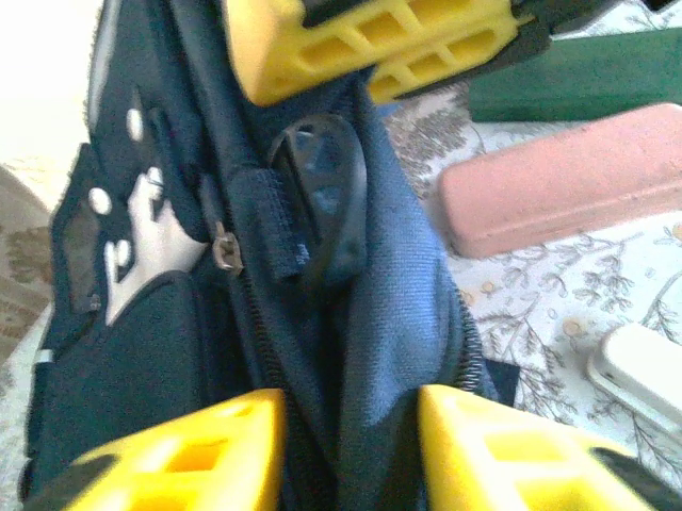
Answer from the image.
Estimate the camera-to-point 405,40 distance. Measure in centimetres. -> About 8.1 centimetres from the camera.
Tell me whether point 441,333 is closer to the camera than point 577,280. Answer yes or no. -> yes
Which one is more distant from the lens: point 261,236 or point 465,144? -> That's point 465,144.
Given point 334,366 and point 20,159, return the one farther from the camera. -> Probably point 20,159.
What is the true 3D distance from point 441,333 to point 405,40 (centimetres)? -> Roughly 6.2 centimetres in a straight line.
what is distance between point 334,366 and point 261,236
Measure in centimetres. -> 3.5 centimetres or so.
